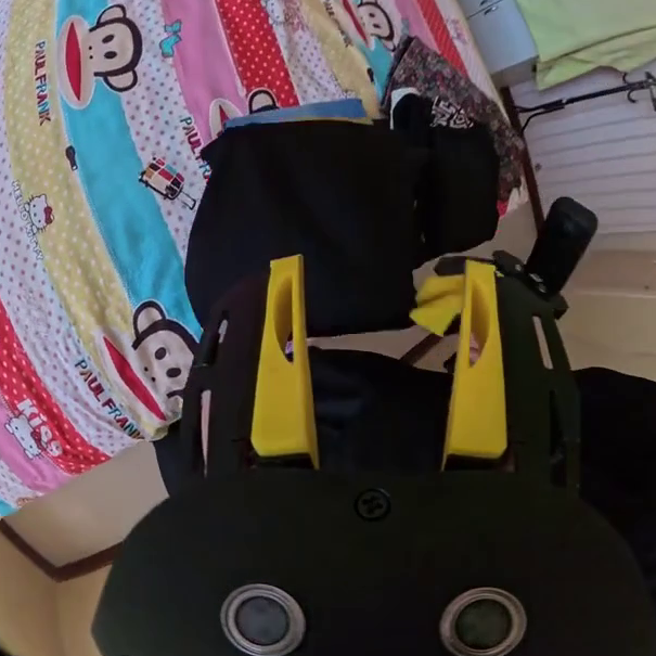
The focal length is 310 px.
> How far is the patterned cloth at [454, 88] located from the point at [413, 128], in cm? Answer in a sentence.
A string stretched from the patterned cloth at [454, 88] to the point at [413, 128] would measure 37.2 cm.
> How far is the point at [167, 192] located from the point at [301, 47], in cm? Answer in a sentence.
A string stretched from the point at [167, 192] to the point at [301, 47] would measure 41.0 cm.
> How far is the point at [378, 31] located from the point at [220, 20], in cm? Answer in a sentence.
A string stretched from the point at [378, 31] to the point at [220, 20] would measure 40.7 cm.
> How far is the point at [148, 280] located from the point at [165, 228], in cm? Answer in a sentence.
A string stretched from the point at [148, 280] to the point at [165, 228] would measure 8.8 cm.
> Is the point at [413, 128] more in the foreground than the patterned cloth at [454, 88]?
yes
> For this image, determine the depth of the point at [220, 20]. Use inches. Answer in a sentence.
The point at [220, 20] lies at roughly 14.9 in from the camera.
